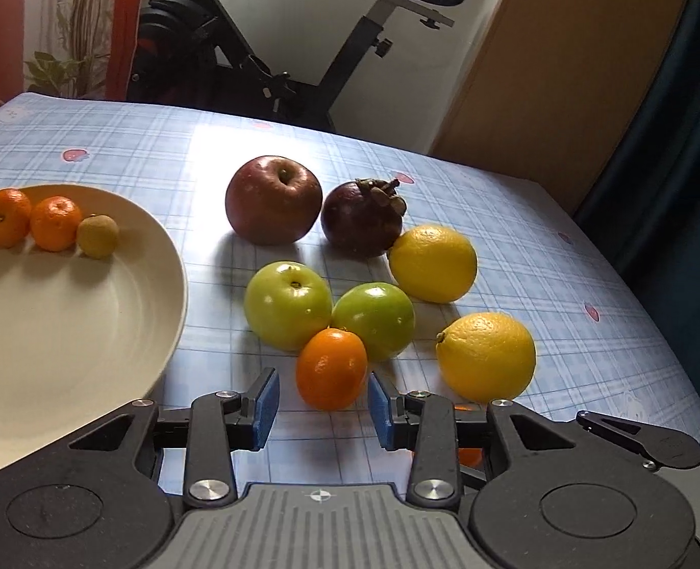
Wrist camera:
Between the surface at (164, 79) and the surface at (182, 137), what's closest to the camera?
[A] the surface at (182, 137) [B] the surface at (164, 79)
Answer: [A] the surface at (182, 137)
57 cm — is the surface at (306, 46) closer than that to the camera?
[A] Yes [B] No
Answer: [B] No
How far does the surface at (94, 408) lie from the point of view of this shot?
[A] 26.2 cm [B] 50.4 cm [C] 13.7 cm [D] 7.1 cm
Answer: [C] 13.7 cm
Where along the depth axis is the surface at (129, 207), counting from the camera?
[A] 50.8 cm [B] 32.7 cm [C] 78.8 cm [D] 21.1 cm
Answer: [D] 21.1 cm
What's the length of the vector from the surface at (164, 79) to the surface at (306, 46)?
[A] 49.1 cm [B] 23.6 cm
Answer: [A] 49.1 cm
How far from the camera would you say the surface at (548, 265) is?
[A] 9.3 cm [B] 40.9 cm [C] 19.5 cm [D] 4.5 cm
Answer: [B] 40.9 cm
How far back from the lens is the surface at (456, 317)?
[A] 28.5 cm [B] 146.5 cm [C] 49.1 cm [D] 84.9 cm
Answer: [A] 28.5 cm
